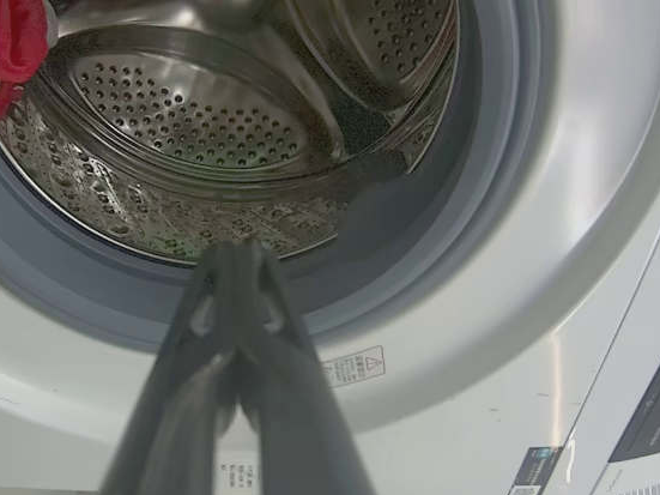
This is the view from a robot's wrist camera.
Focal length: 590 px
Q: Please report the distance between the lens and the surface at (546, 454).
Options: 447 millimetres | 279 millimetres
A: 447 millimetres
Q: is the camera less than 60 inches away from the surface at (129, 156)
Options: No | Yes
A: Yes
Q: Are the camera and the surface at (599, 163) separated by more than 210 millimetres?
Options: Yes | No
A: Yes
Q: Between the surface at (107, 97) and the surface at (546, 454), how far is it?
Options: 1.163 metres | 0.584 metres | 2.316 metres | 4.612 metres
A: 0.584 metres
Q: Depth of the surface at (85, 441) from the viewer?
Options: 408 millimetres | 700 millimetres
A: 408 millimetres
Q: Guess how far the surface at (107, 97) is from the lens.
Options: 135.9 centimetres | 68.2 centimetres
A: 68.2 centimetres
